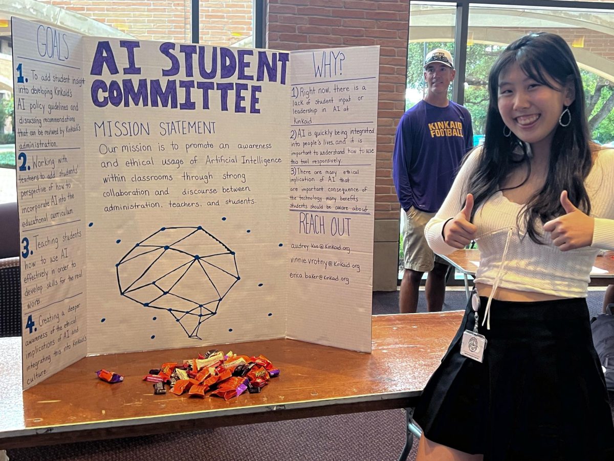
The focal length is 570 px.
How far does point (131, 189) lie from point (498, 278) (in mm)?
977

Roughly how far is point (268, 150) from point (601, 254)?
2484 mm

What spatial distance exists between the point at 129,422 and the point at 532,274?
0.95 m

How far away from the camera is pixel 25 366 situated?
1.37m

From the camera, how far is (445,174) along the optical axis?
3.58 metres

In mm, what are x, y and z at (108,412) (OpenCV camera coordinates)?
(-447, 409, 1283)

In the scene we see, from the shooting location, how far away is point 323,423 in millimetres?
2533

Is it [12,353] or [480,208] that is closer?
[480,208]

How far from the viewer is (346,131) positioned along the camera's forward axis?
161 centimetres

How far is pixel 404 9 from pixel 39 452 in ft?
13.5

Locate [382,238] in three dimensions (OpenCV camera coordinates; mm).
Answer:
(646, 68, 4875)

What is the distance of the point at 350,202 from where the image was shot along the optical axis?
1.62 metres

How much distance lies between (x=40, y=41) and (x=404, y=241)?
2.69 m

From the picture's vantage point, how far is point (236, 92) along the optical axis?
161cm

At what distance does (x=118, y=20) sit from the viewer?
14.8 ft

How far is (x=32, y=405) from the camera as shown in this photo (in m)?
1.31

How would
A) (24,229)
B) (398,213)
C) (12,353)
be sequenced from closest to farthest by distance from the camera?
(24,229), (12,353), (398,213)

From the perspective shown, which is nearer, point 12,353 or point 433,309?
point 12,353

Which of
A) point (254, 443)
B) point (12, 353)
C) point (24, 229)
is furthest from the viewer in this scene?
point (254, 443)

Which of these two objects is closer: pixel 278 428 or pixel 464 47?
pixel 278 428

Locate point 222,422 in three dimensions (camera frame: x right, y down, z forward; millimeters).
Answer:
(-194, 442, 1314)

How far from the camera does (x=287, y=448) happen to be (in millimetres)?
2316

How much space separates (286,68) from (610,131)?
4767mm
